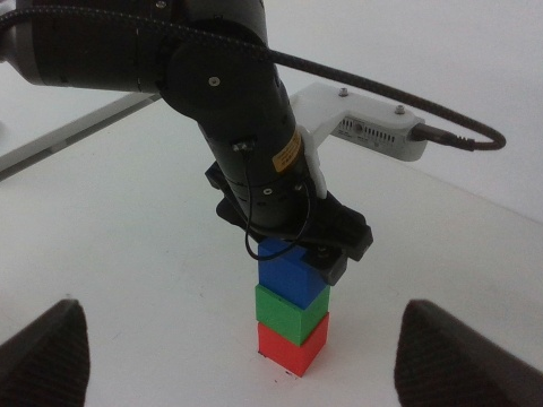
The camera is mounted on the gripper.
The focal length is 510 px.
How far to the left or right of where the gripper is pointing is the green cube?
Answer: The left-right offset of the green cube with respect to the end effector is 2.5 inches to the right.
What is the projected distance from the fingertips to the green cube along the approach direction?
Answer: The gripper's remaining advance to be level with the green cube is 11.3 inches.
